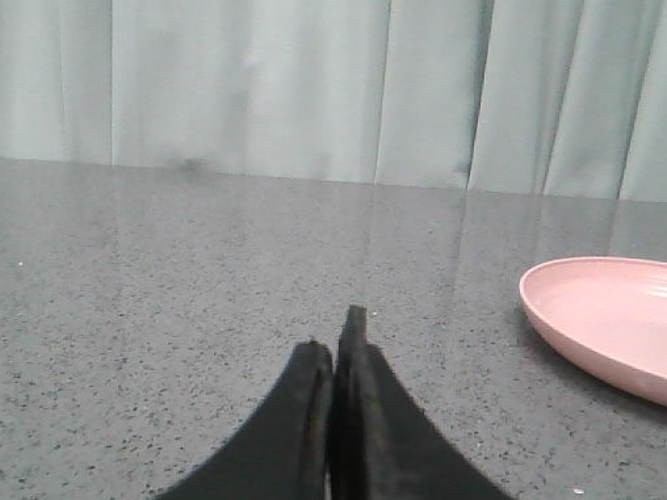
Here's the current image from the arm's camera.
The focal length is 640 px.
- how far away is the surface at (408,374) from the surface at (223,491)
Answer in cm. Reply in plain English.
- I get 28.7 cm.
- How much distance separates the camera from the surface at (9,421) in cm? Reply in plain English.
- I'd say 28.9 cm.
- Distance from camera: which is greater, the surface at (101,429) or the surface at (481,16)? Reply in plain English.
- The surface at (481,16), by depth.
- Need to know the nearer one: the surface at (285,450) or the surface at (408,374). Reply in plain English.
- The surface at (285,450), I think.
- Where along the depth axis is the surface at (569,475), counting from the camera in cm? Reply in plain English.
- 27.5 cm from the camera.
- Estimate how far from the lens the surface at (223,491) is. Answer in cm. Reply in plain English.
- Estimated at 7.0 cm.
- how far is it the surface at (9,421) to the surface at (569,475)
Answer in cm. Reply in plain English.
- 24.4 cm or so.
